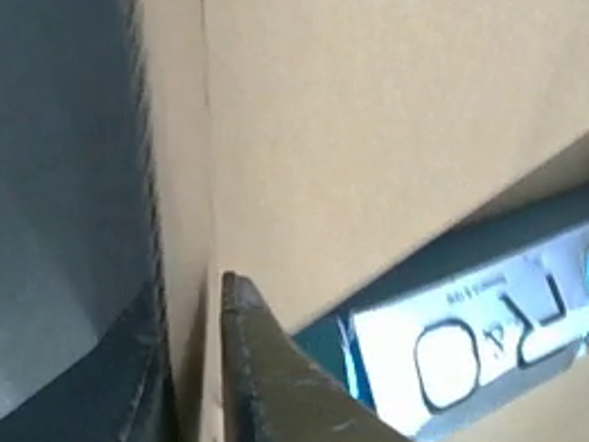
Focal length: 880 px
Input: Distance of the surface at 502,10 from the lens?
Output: 0.208 m
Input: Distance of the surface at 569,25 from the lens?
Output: 0.231 m
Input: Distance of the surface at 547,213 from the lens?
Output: 0.310 m
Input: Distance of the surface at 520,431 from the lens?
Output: 0.339 m
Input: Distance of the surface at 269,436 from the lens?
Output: 0.083 m
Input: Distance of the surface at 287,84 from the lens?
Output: 0.169 m
